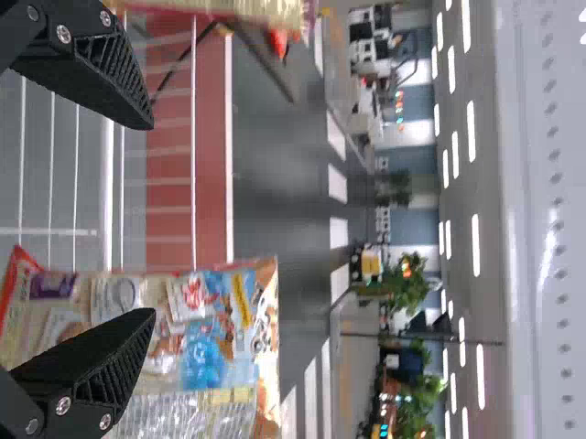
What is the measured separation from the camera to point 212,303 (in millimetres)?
263

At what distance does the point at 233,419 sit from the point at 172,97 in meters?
0.279

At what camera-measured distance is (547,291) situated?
0.775 ft

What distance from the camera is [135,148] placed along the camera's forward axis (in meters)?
0.344

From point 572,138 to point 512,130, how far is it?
0.037 m

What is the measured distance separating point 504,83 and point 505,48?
0.082ft

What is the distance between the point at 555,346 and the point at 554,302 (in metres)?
0.029

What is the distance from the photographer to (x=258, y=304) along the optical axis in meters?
0.277

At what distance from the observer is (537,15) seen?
246 millimetres

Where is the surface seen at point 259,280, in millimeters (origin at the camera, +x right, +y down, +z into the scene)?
(-30, 51, 290)

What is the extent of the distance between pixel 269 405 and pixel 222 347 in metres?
0.063

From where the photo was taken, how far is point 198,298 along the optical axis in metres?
0.261

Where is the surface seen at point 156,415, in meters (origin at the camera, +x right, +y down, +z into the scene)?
(-0.092, 0.131, 0.234)

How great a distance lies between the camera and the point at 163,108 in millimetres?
338

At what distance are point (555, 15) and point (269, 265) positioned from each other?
0.274 metres

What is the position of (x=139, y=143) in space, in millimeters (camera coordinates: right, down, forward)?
(-150, -71, 343)

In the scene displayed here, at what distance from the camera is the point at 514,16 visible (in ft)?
0.820

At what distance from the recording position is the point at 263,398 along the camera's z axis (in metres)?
0.265
